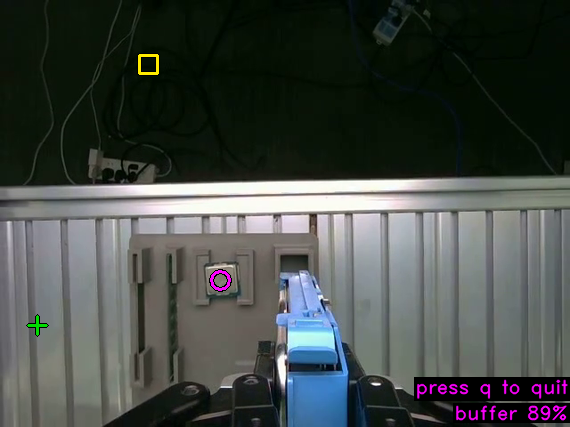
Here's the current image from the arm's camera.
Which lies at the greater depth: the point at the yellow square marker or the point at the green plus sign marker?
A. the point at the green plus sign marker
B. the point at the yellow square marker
B
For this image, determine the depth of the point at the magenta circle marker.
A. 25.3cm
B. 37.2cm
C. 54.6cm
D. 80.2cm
B
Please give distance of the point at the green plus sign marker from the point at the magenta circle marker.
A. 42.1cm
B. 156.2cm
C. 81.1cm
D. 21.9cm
D
